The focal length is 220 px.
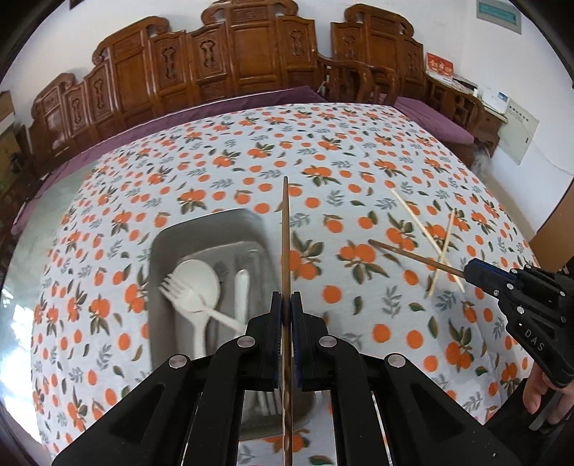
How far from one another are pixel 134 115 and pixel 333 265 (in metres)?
1.36

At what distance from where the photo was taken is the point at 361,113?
532mm

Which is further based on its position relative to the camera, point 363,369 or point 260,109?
point 260,109

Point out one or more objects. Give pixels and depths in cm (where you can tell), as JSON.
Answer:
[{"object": "carved reddish wooden bench", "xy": [229, 57], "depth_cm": 83.8}, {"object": "desk", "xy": [358, 151], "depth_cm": 39.5}, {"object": "metal tray", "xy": [201, 230], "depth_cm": 23.2}, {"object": "dark brown chopstick", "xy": [285, 230]}, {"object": "white plastic fork", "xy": [193, 300], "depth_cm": 20.5}, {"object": "white plastic spoon", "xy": [201, 283], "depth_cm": 21.1}]

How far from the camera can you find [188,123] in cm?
52.3

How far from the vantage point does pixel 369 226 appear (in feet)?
0.92

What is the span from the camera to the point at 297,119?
489mm

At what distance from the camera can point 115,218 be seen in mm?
306

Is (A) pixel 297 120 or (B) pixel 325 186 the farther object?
(A) pixel 297 120

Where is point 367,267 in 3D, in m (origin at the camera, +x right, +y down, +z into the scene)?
(0.093, 0.028, 0.244)

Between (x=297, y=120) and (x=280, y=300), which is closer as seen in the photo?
(x=280, y=300)

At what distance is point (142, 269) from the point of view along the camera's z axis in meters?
0.25

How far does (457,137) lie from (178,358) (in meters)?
1.27

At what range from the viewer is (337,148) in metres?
0.40

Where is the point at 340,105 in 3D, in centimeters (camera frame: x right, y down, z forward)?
(16.5, -42.8, 56.9)

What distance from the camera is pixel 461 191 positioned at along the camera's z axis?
1.094 feet

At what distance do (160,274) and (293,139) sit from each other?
362 millimetres

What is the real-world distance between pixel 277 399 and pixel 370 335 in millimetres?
110
